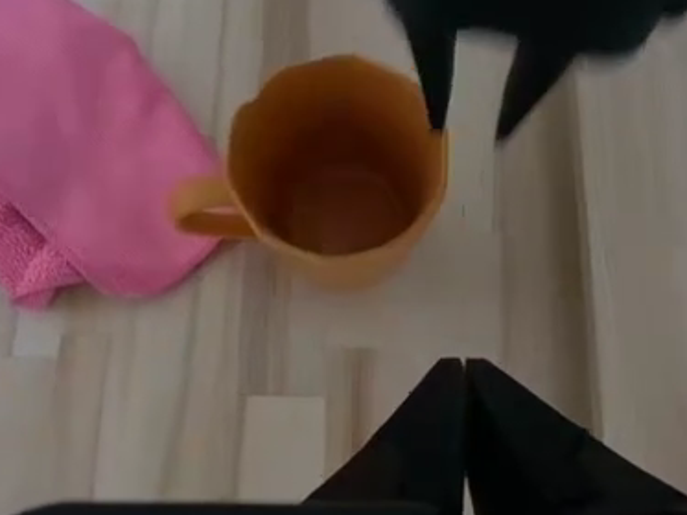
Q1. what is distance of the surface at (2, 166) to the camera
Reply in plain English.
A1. It's about 315 mm away.

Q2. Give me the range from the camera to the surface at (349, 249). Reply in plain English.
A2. Looks like 334 mm.

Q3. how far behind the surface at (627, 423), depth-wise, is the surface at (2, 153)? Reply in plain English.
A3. Around 56 mm deeper.

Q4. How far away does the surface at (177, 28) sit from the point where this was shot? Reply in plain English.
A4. Depth: 373 mm.

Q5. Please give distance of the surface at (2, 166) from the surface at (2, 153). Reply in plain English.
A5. Somewhere around 6 mm.

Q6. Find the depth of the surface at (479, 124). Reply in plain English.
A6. About 351 mm.

